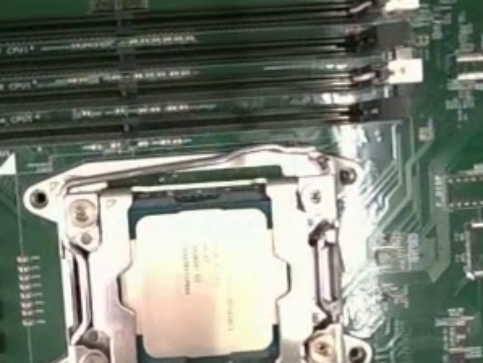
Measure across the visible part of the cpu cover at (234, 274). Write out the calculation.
Actual size ≈ 8.3 cm
Endpoints: (63, 291), (341, 265)
Size in the image = √((341 - 63)² + (291 - 265)²) = 279 px
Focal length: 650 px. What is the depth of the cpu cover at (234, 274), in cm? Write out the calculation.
Depth = focal length · actual size / size in the image = 650 · 8.3 / 279 = 19.3 cm
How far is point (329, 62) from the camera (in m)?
0.193
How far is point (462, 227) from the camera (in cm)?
20.1
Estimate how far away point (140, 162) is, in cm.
19.3
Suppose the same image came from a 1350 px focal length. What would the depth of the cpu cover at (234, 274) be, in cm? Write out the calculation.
Depth = focal length · actual size / size in the image = 1350 · 8.3 / 279 = 40.2 cm
